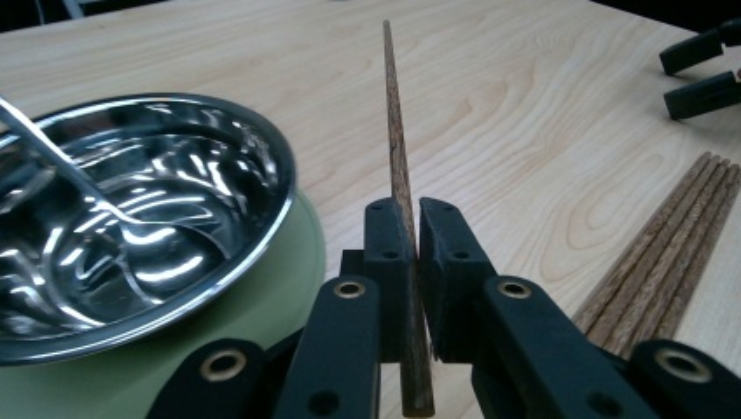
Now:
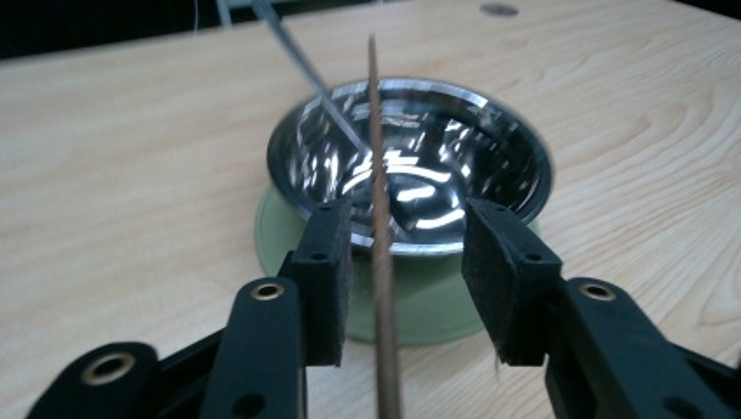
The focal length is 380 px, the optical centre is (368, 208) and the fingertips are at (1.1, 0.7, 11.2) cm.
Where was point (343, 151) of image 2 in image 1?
[66, 209]
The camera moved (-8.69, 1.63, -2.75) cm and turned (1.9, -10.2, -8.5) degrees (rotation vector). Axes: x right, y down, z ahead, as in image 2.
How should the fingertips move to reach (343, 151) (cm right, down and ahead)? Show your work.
Same point in image 1: (66, 209)
Lens distortion: small
Without the rotation = (66, 209) rotated by (-1.9, 10.2, 8.5) degrees = (165, 186)
Parallax in x = 165 - 343 = -178 px
Pixels from centre = 165 - 368 = -203 px
Depth = (focal length · move right - pixels from centre · move ahead) / parallax = (380 · (-8.69) - (-203) · (-2.75)) / (-178) = (-3302.2 - 558.25) / (-178) = -3860.45 / (-178) = 21.7 cm
Right of the camera = (x - centre x) · depth / focal length = (343 - 368) · 21.7 / 380 = -1.4 cm
Down from the camera = (y - centre y) · depth / focal length = (151 - 208) · 21.7 / 380 = -3.3 cm
From the fingertips = (right, down, depth) - fingertips = (-1.4, -3.3, 21.7) - (1.1, 0.7, 11.2) = (-2.5, -4.0, 10.5) cm
Between the fingers? no
